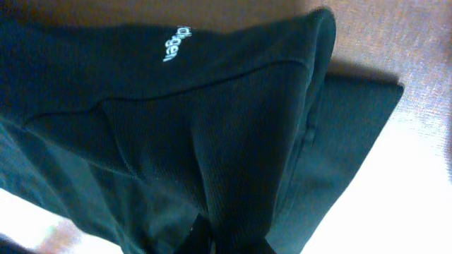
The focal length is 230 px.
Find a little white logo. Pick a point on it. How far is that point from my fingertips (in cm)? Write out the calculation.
Where the fingertips would meet: pixel (223, 210), depth: about 9.5 cm
Little white logo: pixel (184, 31), depth: about 20.3 cm
Forward = object depth - fingertip depth = 20.3 - 9.5 = 10.8 cm
Right of the fingertips: about -3.5 cm
Down from the fingertips: about -11.9 cm
Distance = sqrt(forward^2 + right^2 + down^2) = sqrt(10.8^2 + (-3.5)^2 + (-11.9)^2) = 16.4 cm
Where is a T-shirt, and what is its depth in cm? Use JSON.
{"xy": [151, 89], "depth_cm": 20.3}
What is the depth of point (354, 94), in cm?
17.2
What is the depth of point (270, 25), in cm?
18.0
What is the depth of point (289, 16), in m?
0.177
